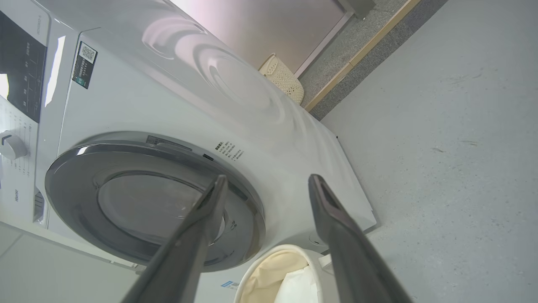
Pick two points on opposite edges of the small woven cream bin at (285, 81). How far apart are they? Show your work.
Physical size: about 26.4 cm
Edges: (265, 61), (302, 98)
Apparent size = sqrt((302 - 265)^2 + (98 - 61)^2) = 52 px
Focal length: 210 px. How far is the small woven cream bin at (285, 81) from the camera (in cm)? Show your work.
Depth = focal length * physical size / apparent size = 210 * 26.4 / 52 = 106.6 cm
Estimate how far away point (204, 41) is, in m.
0.541
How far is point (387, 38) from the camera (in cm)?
87.5
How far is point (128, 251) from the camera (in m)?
0.583
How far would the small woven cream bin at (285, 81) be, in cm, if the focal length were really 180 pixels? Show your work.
Depth = focal length * physical size / apparent size = 180 * 26.4 / 52 = 91.4 cm
